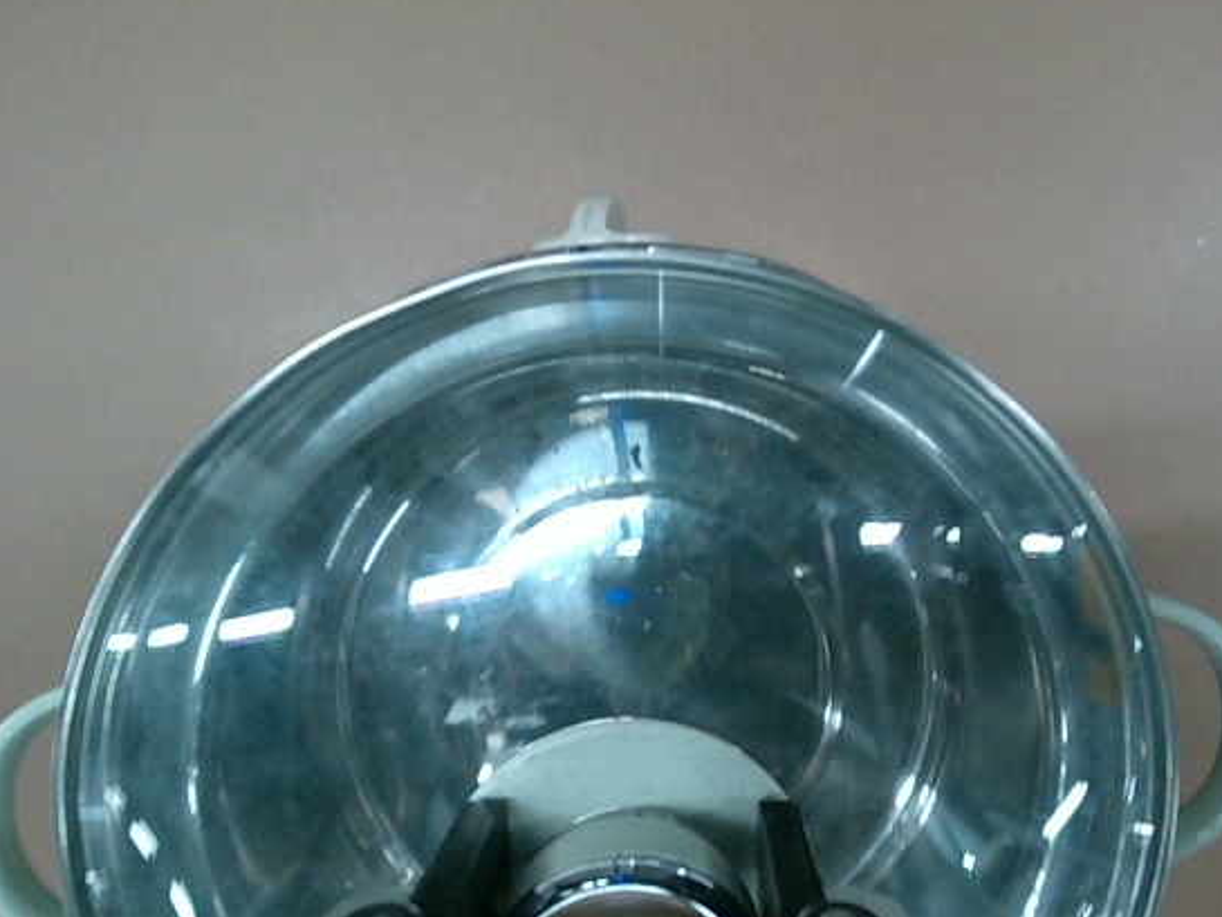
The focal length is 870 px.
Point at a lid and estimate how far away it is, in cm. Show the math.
Location: (649, 480)
Edge pixels: (92, 606), (1146, 615)
Size in the image = √((1146 − 92)² + (615 − 606)²) = 1054 px
Real size ≈ 22.2 cm
Depth = focal length × real size ÷ size in the image = 870 × 22.2 ÷ 1054 = 18.3 cm
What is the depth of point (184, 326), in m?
0.304
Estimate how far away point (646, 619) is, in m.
0.204
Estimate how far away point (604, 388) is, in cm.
19.1
